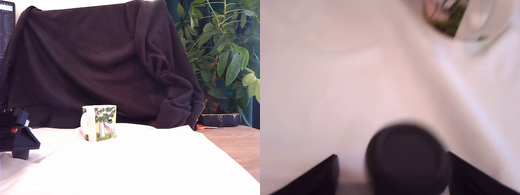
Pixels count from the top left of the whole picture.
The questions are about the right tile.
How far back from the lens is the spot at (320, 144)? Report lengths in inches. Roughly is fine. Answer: 6 inches
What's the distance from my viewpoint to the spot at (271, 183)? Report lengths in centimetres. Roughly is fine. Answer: 13 centimetres
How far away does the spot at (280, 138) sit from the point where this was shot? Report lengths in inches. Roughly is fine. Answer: 6 inches
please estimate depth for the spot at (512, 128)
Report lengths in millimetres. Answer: 163 millimetres
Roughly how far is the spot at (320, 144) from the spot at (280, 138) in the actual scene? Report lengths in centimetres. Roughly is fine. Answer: 2 centimetres
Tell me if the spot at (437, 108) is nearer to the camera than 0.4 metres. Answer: Yes
